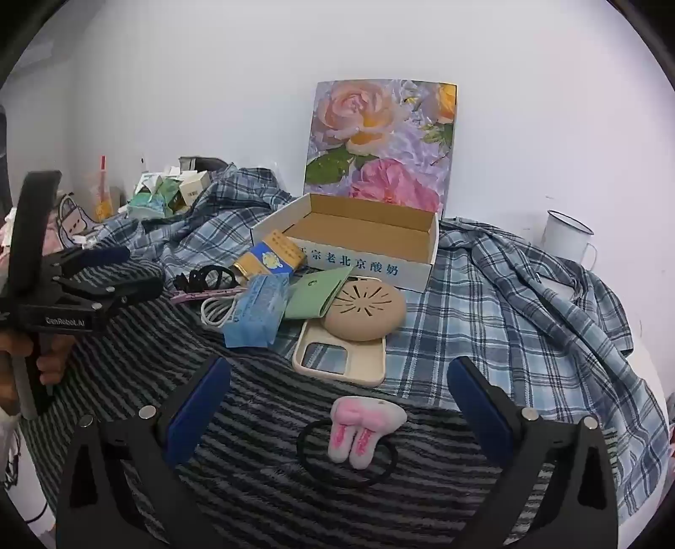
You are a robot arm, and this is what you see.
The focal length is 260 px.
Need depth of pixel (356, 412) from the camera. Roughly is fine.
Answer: ~13 cm
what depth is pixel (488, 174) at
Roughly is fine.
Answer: ~43 cm
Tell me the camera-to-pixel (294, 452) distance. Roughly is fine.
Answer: ~12 cm
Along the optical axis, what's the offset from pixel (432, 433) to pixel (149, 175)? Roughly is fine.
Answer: ~38 cm
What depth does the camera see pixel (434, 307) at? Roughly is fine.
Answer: ~27 cm
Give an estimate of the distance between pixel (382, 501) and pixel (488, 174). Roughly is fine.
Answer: ~55 cm
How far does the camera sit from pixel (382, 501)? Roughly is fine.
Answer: ~10 cm
